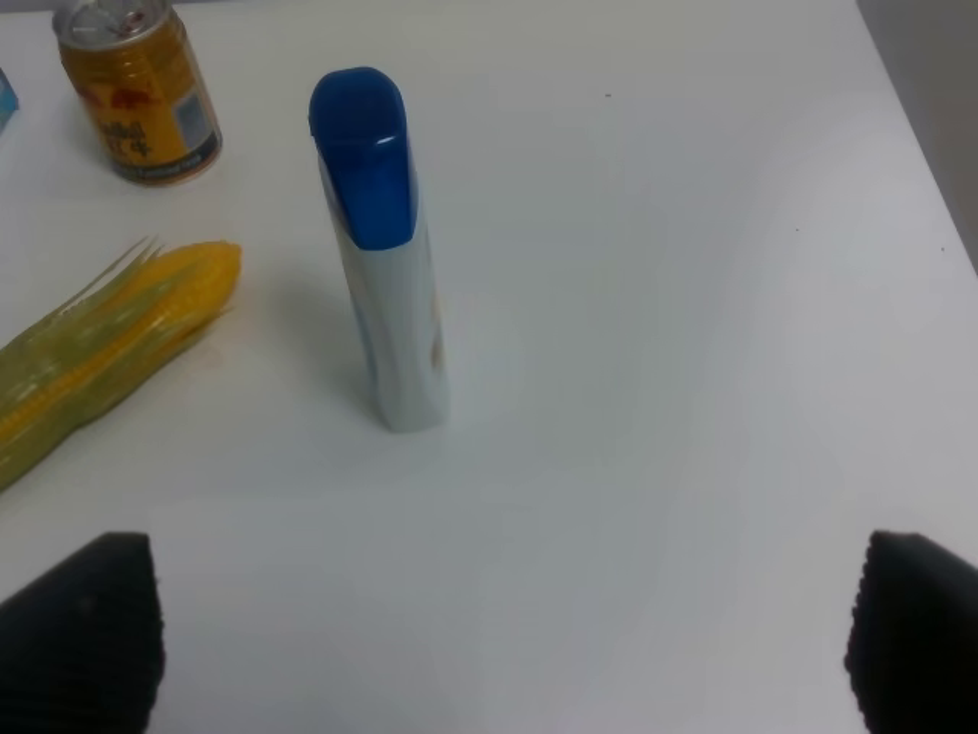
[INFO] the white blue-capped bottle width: 31mm
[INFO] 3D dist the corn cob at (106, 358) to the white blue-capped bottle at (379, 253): 168mm
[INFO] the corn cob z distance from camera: 421mm
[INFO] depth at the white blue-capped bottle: 327mm
